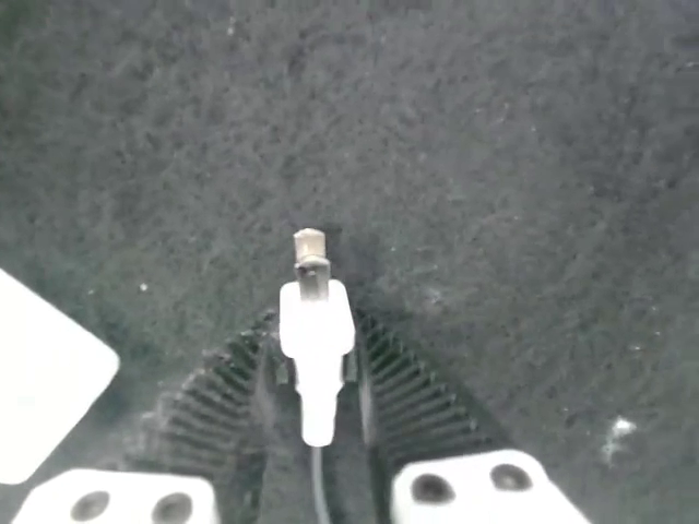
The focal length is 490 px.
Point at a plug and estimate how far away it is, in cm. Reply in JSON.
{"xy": [315, 329], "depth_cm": 10.8}
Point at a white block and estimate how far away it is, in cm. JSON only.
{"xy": [44, 386], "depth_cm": 11.7}
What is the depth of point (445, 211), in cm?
11.4
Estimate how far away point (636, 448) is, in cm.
14.0
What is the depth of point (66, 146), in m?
0.104
